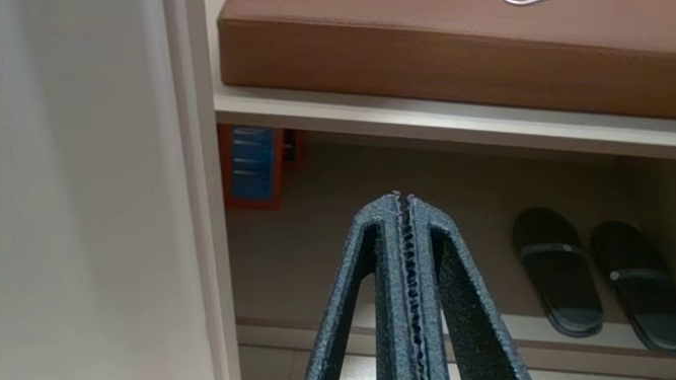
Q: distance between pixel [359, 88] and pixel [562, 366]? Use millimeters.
They're about 541 millimeters apart.
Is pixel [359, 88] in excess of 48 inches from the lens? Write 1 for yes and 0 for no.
0
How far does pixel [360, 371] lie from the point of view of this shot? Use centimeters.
Pixel [360, 371] sits about 99.7 centimeters away.
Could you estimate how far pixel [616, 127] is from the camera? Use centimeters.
About 77.6 centimeters from the camera.
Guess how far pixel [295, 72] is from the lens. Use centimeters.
I'd say 79.8 centimeters.
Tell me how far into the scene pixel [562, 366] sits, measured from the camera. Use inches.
Roughly 39.0 inches from the viewpoint.
